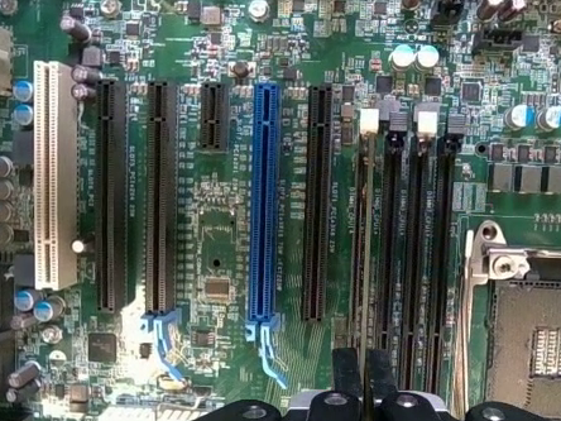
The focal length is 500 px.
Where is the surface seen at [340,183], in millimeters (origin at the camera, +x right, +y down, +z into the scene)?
(24, -10, 193)

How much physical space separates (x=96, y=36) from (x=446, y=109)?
138 millimetres

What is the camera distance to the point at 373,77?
0.622 ft

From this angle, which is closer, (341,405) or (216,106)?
(341,405)

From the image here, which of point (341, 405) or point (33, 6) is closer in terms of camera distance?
point (341, 405)

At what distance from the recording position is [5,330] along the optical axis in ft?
0.670

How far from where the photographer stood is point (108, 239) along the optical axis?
19.7cm

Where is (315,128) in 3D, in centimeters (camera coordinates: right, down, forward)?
(1.3, -3.1, 18.7)

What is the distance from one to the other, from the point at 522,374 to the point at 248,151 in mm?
140

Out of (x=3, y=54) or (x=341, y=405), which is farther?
(x=3, y=54)

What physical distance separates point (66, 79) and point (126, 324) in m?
0.098

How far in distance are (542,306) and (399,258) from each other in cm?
5.9

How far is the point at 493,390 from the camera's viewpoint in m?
0.190

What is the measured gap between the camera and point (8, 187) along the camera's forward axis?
20.5 cm

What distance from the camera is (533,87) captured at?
7.20 inches

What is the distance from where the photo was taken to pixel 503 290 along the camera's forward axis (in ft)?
0.612

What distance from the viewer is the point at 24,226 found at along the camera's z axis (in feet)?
0.680
